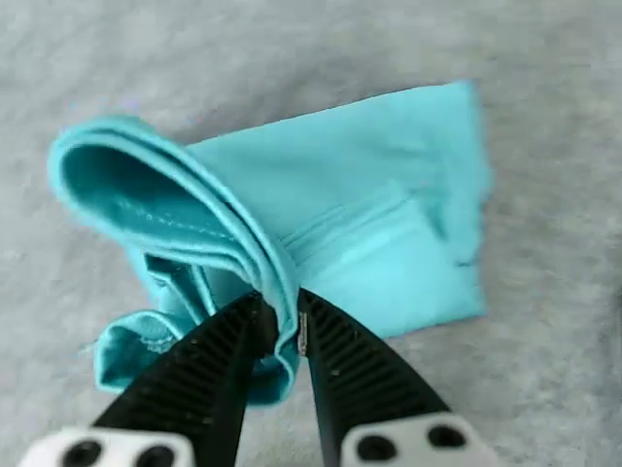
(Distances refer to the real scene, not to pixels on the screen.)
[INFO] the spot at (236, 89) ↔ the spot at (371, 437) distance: 20 cm
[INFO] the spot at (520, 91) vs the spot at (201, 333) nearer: the spot at (201, 333)
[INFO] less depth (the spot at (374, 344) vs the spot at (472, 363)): the spot at (374, 344)
